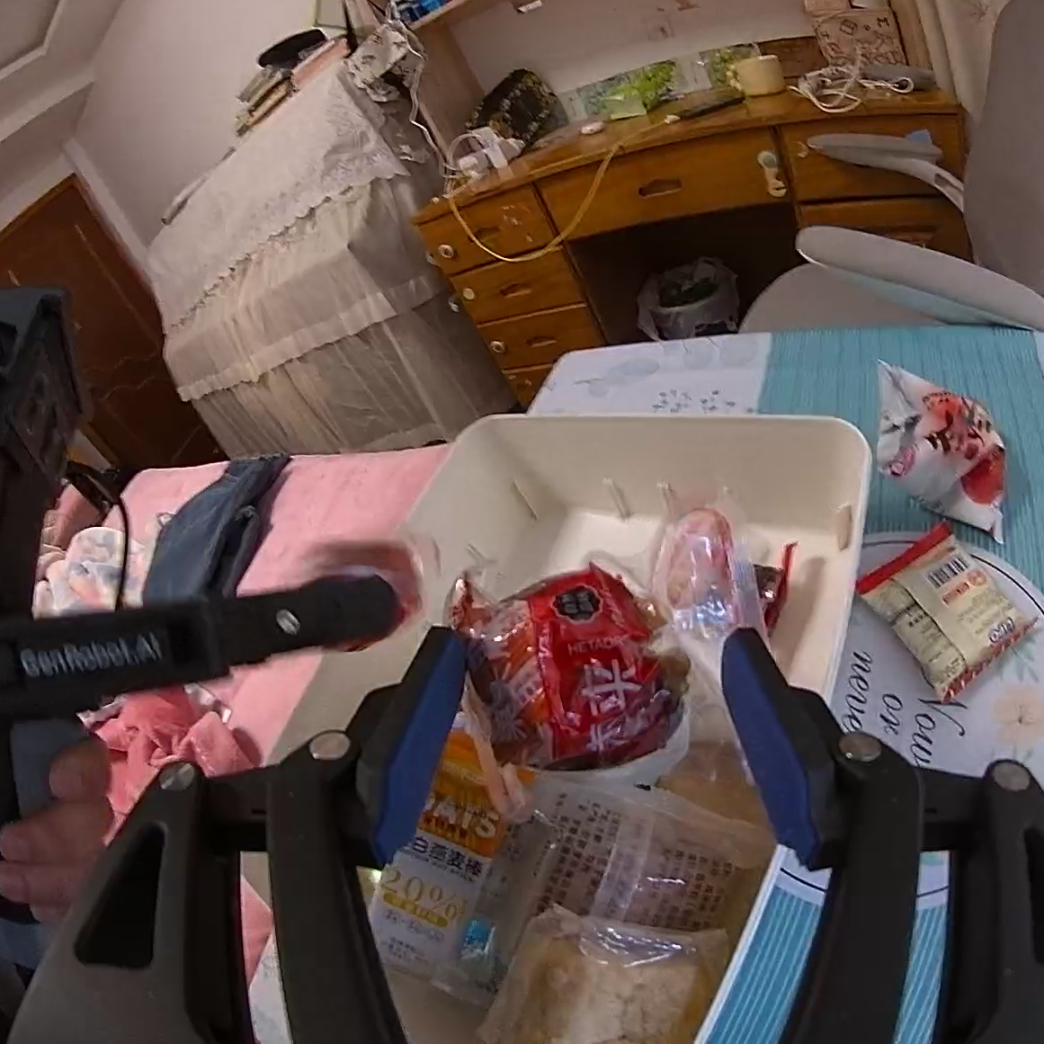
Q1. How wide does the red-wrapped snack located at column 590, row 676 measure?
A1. 48 millimetres

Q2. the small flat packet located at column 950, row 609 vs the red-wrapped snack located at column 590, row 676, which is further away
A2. The small flat packet

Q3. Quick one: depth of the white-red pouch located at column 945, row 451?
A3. 242 millimetres

